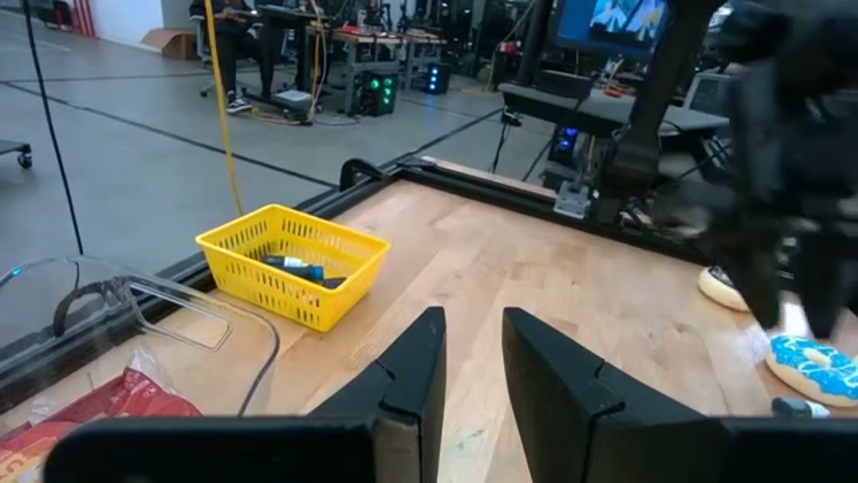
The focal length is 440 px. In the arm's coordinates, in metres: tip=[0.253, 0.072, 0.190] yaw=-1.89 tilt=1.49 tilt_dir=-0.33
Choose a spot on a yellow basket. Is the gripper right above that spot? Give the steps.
Yellow basket: pixel (296, 262)
Going straight down, the gripper lands: below the image
Gap right in the image ≈ -0.132 m
Gap up in the image ≈ 0.318 m
Image right, in the arm's axes = (cos(yaw), sin(yaw)) = (cos(-1.89), sin(-1.89)) = (-0.314, -0.949)
Image up, in the arm's axes = (-sin(yaw), cos(yaw)) = (0.949, -0.314)
Move = gap right × image right + gap up × image up = -0.132 × (-0.314, -0.949) + 0.318 × (0.949, -0.314) = (0.343, 0.025) m
Target = tip + move = (0.253, 0.072) + (0.343, 0.025) = (0.596, 0.097) m
Length of the move = √(0.343² + 0.025²) = 0.344 m
Lined up (within 0.02 m)? 0.344 ≥ 0.02, so no
